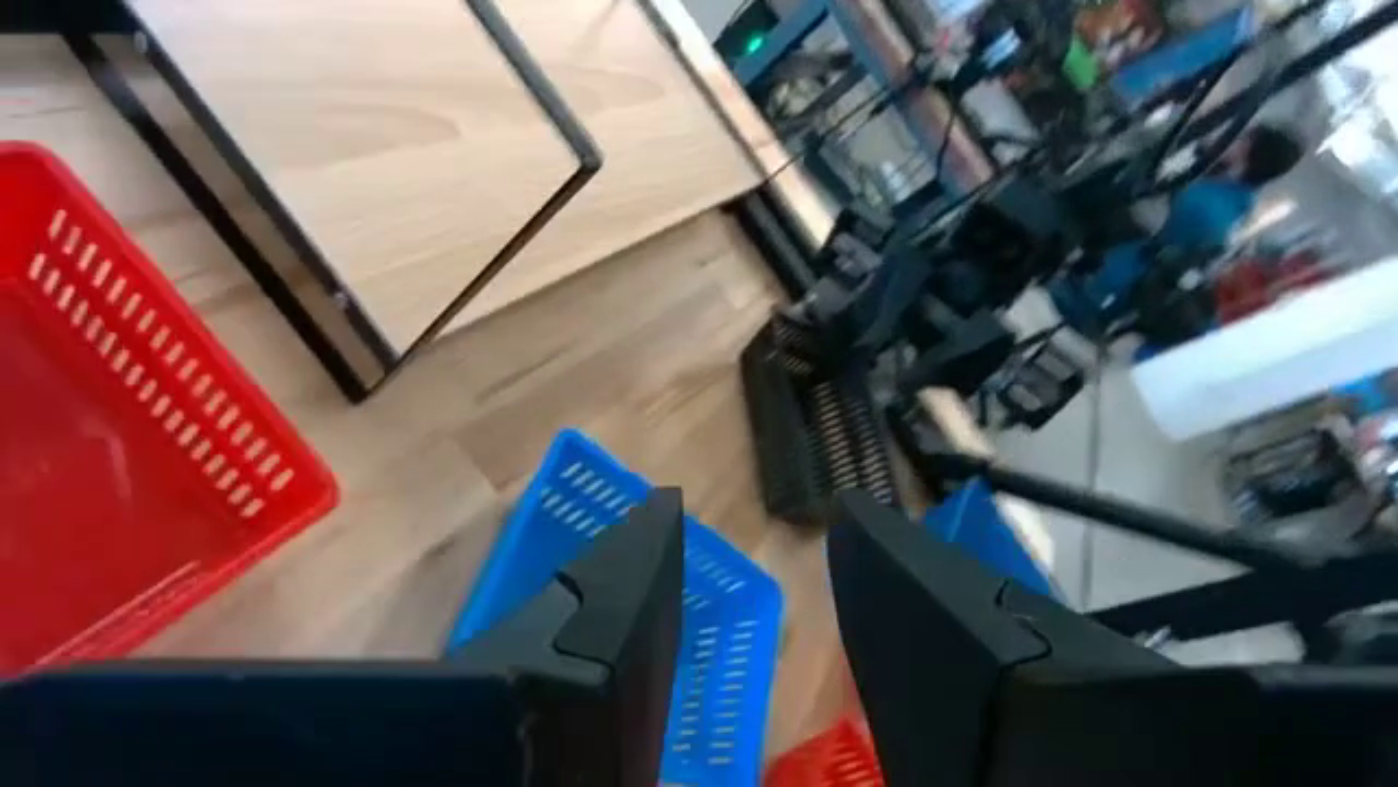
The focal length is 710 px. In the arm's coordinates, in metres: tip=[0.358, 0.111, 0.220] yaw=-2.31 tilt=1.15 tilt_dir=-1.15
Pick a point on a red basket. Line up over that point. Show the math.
Red basket: at (162, 477)
Where the gripper would land: (293, 752)
Error right in the image ≈ -0.076 m
Error up in the image ≈ 0.084 m
Image right, in the arm's axes = (cos(yaw), sin(yaw)) = (cos(-2.31), sin(-2.31)) = (-0.674, -0.739)
Image up, in the arm's axes = (-sin(yaw), cos(yaw)) = (0.739, -0.674)
Move = error right × image right + error up × image up = -0.076 × (-0.674, -0.739) + 0.084 × (0.739, -0.674) = (0.113, 0.000) m
New position = tip + move = (0.358, 0.111) + (0.113, 0.000) = (0.471, 0.111) m
Distance to move = √(0.113² + 0.000²) = 0.113 m
Lined up already (within 0.02 m)? 0.113 ≥ 0.02, so no
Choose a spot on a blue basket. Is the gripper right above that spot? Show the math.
Blue basket: at (584, 490)
Where the gripper would land: (293, 752)
Error right in the image ≈ 0.086 m
Error up in the image ≈ 0.126 m
Image right, in the arm's axes = (cos(yaw), sin(yaw)) = (cos(-2.31), sin(-2.31)) = (-0.674, -0.739)
Image up, in the arm's axes = (-sin(yaw), cos(yaw)) = (0.739, -0.674)
Move = error right × image right + error up × image up = 0.086 × (-0.674, -0.739) + 0.126 × (0.739, -0.674) = (0.035, -0.148) m
New position = tip + move = (0.358, 0.111) + (0.035, -0.148) = (0.393, -0.037) m
Distance to move = √(0.035² + (-0.148)²) = 0.152 m
Lined up (within 0.02 m)? 0.152 ≥ 0.02, so no
